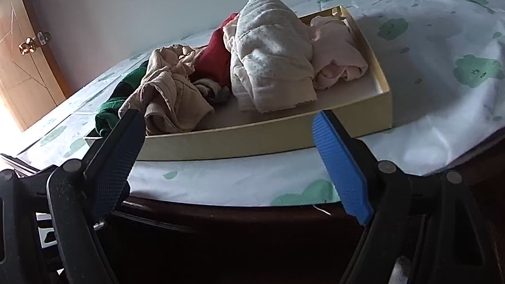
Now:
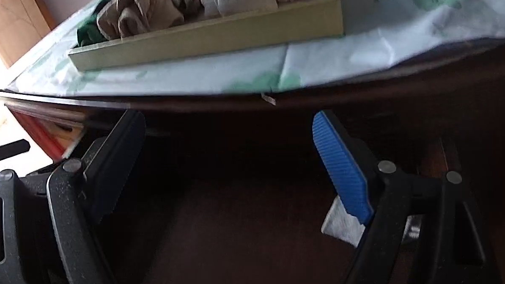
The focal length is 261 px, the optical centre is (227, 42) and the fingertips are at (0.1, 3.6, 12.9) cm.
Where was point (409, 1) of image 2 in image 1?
[451, 77]
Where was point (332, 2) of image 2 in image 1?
[382, 97]
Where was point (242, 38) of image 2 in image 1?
[286, 141]
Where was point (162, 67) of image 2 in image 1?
[194, 169]
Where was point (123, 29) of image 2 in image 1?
[149, 125]
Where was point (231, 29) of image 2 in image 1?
[272, 130]
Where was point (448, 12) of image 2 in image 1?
[493, 86]
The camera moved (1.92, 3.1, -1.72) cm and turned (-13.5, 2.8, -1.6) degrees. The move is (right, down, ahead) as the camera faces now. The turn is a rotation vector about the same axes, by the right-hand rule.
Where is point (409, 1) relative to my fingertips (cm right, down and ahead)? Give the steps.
In image 1: (451, 77)
Lens distortion: too large to triangulate
Depth by eye ≈ 18.1 cm
Right of the camera ≈ 15.5 cm
Down from the camera ≈ -3.5 cm
Offset = (right, down, depth) - fingertips = (15.5, -3.5, 18.1) - (0.1, 3.6, 12.9) = (15.4, -7.1, 5.2) cm
Between the fingers? no
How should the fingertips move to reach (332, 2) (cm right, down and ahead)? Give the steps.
In image 1: (382, 97)
Lens distortion: too large to triangulate
Depth by eye ≈ 17.0 cm
Right of the camera ≈ 7.3 cm
Down from the camera ≈ -2.8 cm
Offset = (right, down, depth) - fingertips = (7.3, -2.8, 17.0) - (0.1, 3.6, 12.9) = (7.2, -6.4, 4.1) cm
Between the fingers? no
